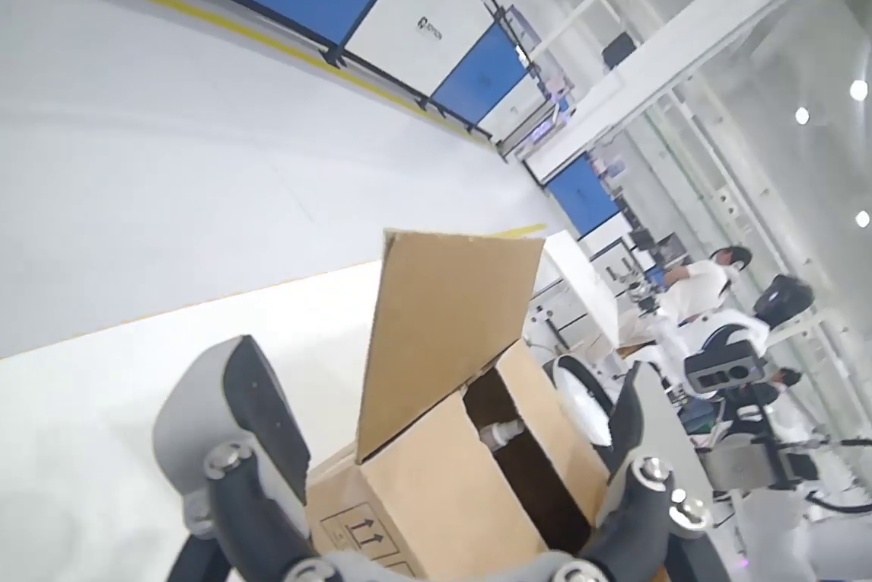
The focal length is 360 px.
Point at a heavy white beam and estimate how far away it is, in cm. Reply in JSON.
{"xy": [736, 2], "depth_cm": 344.1}
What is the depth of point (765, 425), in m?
0.360
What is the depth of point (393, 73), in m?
3.000
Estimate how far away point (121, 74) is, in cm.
113.8
